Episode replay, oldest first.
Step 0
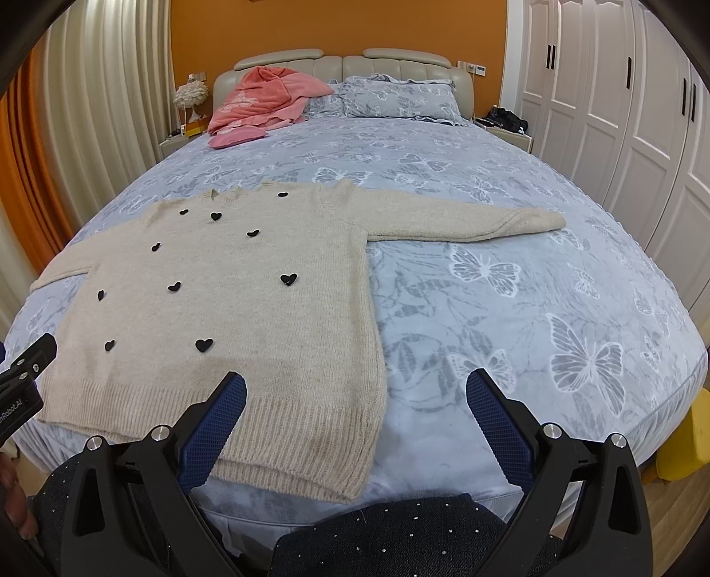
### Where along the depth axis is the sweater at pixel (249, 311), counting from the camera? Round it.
approx. 28 cm

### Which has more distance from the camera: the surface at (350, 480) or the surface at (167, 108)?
the surface at (167, 108)

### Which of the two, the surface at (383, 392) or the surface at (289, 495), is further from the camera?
the surface at (383, 392)

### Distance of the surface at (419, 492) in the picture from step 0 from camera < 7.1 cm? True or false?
false

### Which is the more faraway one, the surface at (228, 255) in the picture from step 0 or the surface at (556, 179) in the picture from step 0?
the surface at (556, 179) in the picture from step 0

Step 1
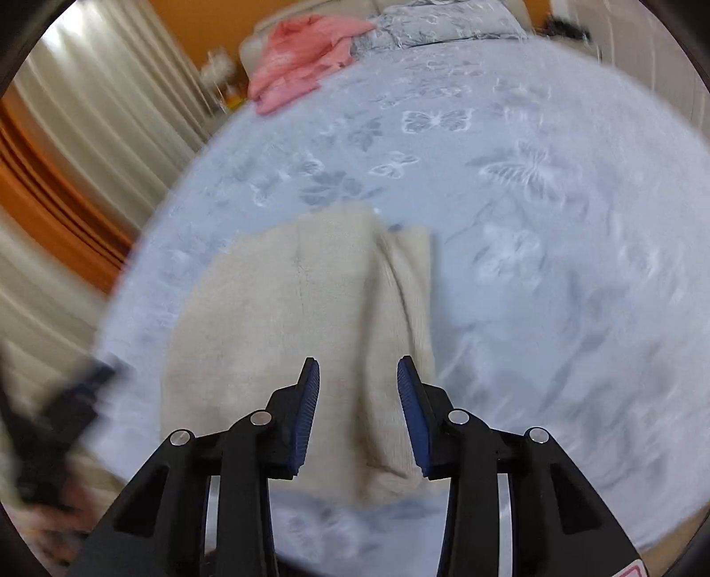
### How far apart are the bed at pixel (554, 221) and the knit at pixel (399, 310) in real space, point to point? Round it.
approx. 18 cm

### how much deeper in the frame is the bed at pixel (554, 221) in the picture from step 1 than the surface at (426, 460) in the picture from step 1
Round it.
approx. 14 cm

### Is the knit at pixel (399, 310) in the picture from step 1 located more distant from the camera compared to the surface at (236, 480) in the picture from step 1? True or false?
true

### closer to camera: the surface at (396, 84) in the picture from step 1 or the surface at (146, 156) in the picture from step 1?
the surface at (396, 84) in the picture from step 1

